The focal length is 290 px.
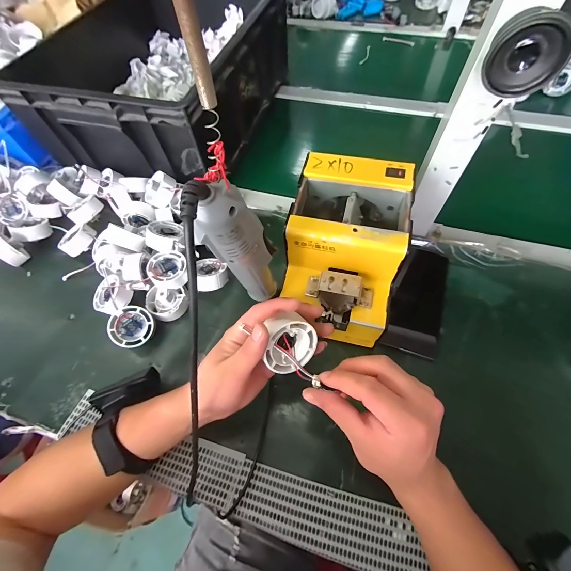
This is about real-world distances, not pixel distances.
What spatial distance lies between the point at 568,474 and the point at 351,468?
0.258 meters

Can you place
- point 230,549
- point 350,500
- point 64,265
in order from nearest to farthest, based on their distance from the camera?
point 350,500
point 230,549
point 64,265

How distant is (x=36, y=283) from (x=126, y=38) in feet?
1.902

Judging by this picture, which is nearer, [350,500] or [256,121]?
[350,500]

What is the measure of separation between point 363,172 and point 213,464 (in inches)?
14.41

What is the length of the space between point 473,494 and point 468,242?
337mm

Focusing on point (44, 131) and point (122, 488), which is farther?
point (44, 131)

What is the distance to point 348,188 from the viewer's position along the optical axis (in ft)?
1.115

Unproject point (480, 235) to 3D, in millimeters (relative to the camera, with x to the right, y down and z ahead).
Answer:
(307, -79, 462)

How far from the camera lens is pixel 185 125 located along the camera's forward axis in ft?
1.333

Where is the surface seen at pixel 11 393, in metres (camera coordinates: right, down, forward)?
(-0.356, 0.141, 0.382)

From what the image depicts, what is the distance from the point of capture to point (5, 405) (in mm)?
372

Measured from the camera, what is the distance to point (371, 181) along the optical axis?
330mm

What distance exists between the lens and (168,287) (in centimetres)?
41.1

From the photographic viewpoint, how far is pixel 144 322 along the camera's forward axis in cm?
39.6

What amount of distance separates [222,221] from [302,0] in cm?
100.7

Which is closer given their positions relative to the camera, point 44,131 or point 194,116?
point 194,116

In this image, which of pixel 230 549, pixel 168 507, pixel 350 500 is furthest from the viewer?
pixel 168 507

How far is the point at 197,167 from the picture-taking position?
47.6 centimetres

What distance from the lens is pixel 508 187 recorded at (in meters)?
0.629

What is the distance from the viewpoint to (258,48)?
54.7 cm

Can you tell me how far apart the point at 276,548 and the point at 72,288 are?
478 mm

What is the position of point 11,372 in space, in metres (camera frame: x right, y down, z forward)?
(-0.371, 0.118, 0.398)
